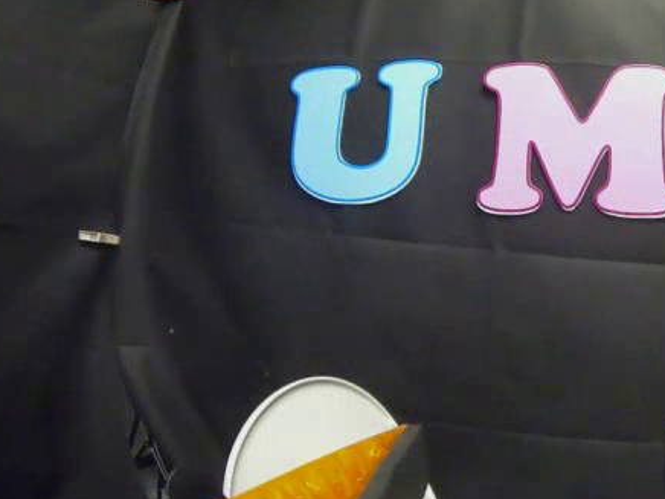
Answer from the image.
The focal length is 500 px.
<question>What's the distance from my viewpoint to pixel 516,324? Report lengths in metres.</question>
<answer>0.785 metres</answer>
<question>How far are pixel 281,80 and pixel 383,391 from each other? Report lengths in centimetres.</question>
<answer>75.6 centimetres</answer>
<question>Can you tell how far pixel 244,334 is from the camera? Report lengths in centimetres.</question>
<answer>105.7 centimetres</answer>
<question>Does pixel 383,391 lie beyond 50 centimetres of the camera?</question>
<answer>yes</answer>
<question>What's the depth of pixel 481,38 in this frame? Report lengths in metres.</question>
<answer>0.845 metres</answer>
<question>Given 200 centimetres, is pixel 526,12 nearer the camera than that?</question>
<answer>yes</answer>
